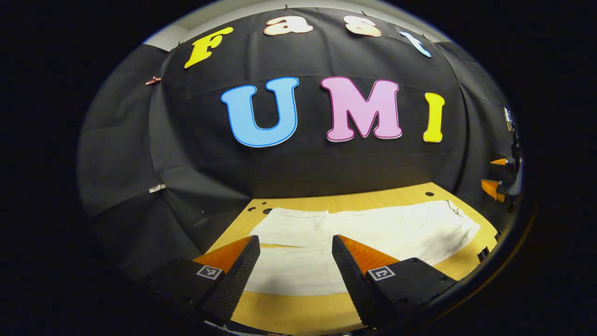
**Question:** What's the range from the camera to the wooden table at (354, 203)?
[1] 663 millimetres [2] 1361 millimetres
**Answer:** 1

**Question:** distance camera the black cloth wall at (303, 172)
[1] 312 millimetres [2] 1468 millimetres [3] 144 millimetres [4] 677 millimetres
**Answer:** 4

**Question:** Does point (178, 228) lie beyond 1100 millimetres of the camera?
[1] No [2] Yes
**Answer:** 1

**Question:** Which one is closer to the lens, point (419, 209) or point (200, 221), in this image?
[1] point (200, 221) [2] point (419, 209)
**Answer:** 2

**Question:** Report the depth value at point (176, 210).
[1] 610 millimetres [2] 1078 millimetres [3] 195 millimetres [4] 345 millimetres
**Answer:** 1

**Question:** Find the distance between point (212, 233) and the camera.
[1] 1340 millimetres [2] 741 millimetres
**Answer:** 2

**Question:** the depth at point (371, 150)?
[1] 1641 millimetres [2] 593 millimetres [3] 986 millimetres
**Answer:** 2

